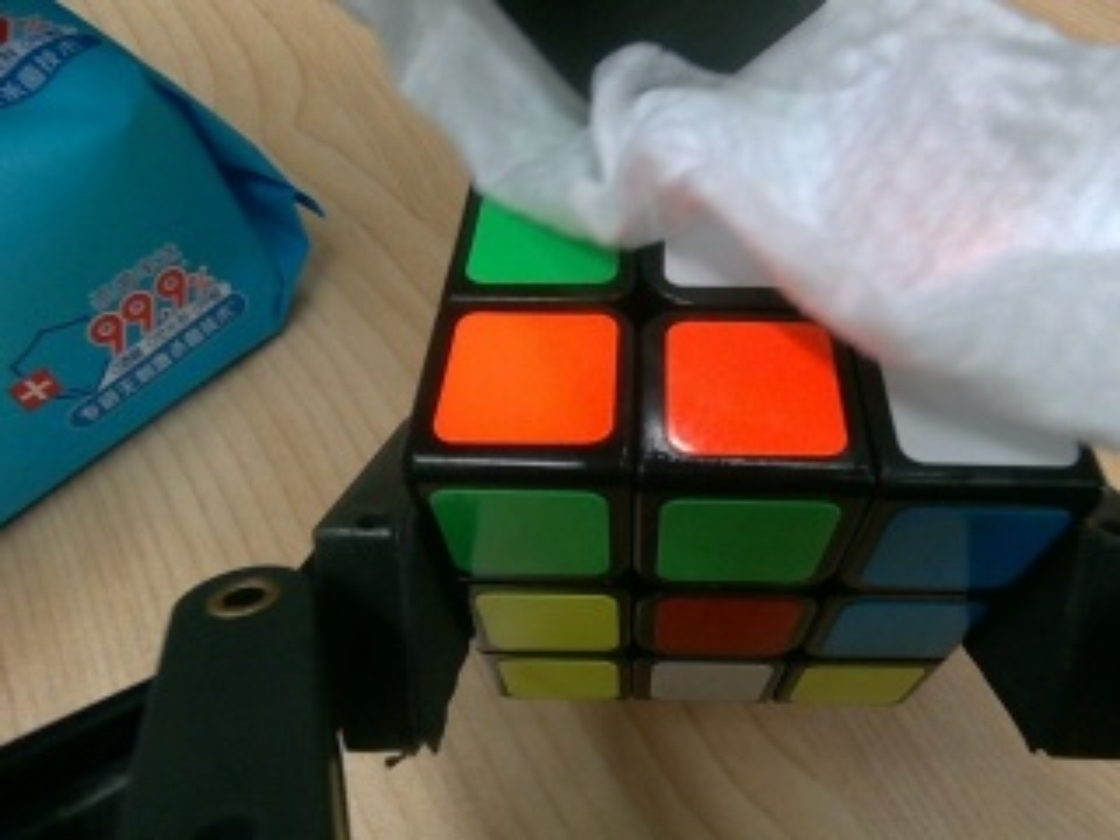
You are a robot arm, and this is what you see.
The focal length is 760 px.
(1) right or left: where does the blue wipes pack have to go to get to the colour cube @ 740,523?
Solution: right
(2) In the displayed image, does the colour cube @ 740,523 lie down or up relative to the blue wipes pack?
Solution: down
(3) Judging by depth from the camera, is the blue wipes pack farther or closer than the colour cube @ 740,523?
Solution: farther
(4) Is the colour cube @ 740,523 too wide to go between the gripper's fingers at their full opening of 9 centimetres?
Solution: nope
